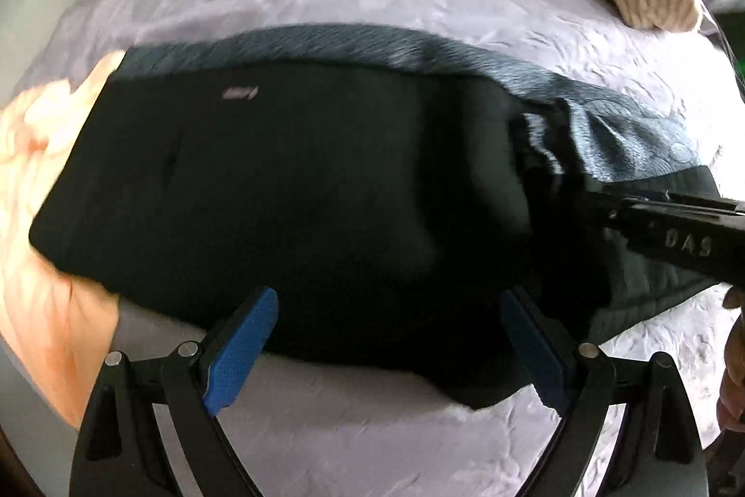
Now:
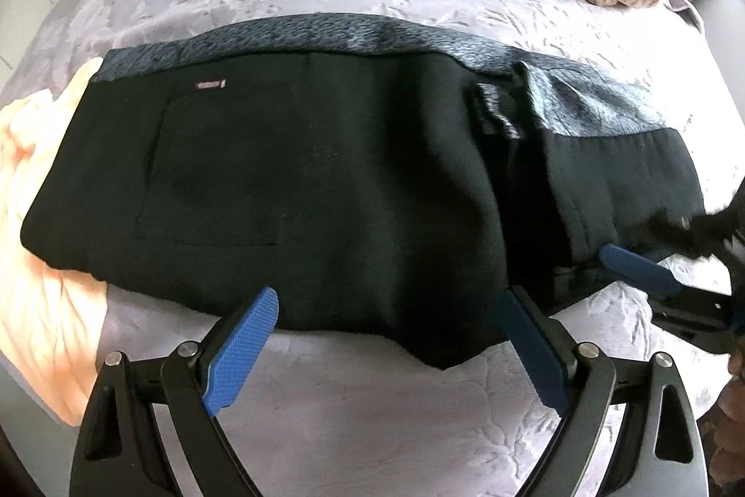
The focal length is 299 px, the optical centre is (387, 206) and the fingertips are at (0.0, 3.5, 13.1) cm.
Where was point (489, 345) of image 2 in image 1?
[518, 387]
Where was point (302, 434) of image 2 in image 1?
[318, 461]
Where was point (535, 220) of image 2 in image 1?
[571, 262]
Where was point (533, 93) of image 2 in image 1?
[574, 135]
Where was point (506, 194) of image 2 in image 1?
[545, 232]
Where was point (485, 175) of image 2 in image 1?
[526, 212]
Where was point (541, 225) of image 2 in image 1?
[577, 268]
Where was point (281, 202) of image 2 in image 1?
[308, 225]
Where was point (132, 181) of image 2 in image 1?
[148, 186]
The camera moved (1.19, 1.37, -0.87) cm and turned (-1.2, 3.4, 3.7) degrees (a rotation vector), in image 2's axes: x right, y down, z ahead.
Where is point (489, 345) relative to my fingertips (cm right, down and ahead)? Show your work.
Same point in image 1: (518, 387)
Lens distortion: too large to triangulate
Estimated depth ≈ 14.9 cm
Right of the camera ≈ 5.8 cm
Down from the camera ≈ 7.9 cm
Offset = (right, down, depth) - fingertips = (5.8, 7.9, 14.9) - (0.0, 3.5, 13.1) = (5.8, 4.4, 1.8) cm
Between the fingers? no
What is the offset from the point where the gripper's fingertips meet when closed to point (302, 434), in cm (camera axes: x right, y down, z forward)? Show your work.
Same point in image 1: (318, 461)
Lens distortion: too large to triangulate
Estimated depth ≈ 13.2 cm
Right of the camera ≈ -5.0 cm
Down from the camera ≈ 13.4 cm
Offset = (right, down, depth) - fingertips = (-5.0, 13.4, 13.2) - (0.0, 3.5, 13.1) = (-5.0, 9.9, 0.1) cm
Between the fingers? no
